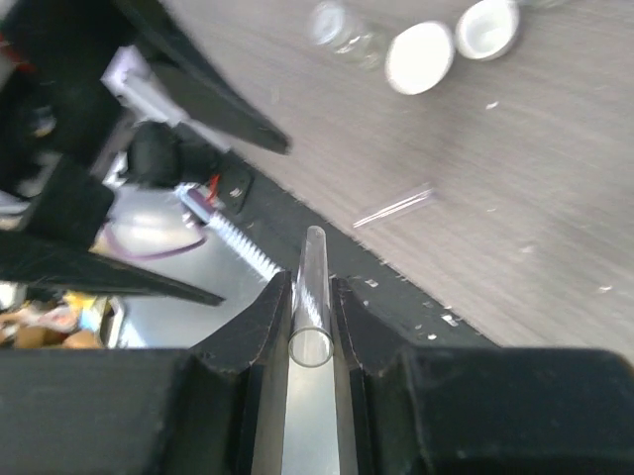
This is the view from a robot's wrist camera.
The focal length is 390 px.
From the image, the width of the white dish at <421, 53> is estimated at 7 cm.
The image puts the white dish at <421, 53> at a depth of 38 cm.
